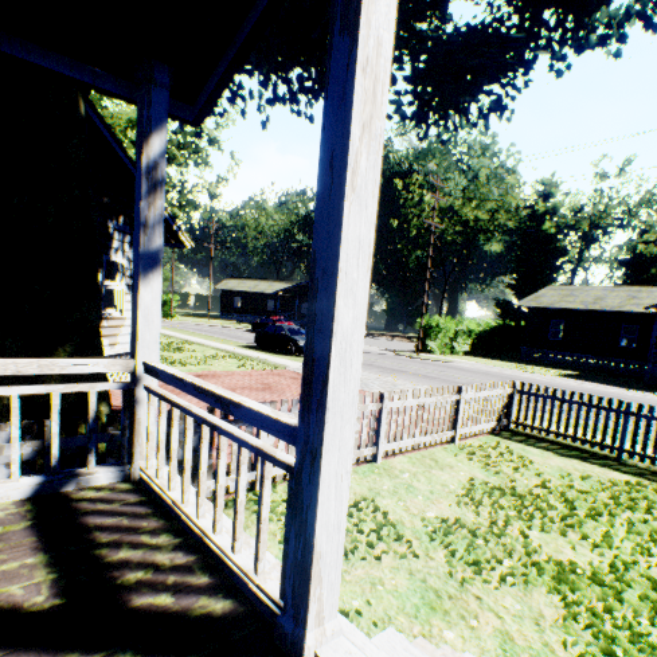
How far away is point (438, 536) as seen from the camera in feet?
16.6

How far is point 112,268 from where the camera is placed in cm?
1423

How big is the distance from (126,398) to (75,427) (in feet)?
4.03

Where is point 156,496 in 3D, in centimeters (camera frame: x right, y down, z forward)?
(-141, 138, 343)

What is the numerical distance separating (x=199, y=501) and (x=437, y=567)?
2.91m

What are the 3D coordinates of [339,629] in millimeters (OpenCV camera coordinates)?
(53, 1467, 1962)

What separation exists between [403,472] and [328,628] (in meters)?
5.54

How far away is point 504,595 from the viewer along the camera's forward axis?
13.2 feet

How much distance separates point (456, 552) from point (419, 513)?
0.96 metres

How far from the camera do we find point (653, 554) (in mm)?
5067

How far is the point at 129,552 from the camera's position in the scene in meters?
2.65

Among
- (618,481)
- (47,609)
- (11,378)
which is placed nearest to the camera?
(47,609)

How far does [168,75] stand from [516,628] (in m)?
5.56

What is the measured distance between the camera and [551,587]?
13.7 ft

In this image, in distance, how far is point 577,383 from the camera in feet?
72.1

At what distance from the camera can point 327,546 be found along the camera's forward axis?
1892 mm

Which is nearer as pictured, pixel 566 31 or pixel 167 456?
pixel 167 456

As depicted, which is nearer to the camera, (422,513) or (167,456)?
(167,456)

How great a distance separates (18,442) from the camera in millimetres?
3249

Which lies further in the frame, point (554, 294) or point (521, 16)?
point (554, 294)

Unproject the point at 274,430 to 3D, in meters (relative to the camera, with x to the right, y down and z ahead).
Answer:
(-0.28, 0.54, 2.20)

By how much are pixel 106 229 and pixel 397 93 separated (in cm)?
851

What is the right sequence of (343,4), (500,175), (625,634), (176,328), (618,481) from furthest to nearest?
(500,175) > (176,328) > (618,481) > (625,634) > (343,4)
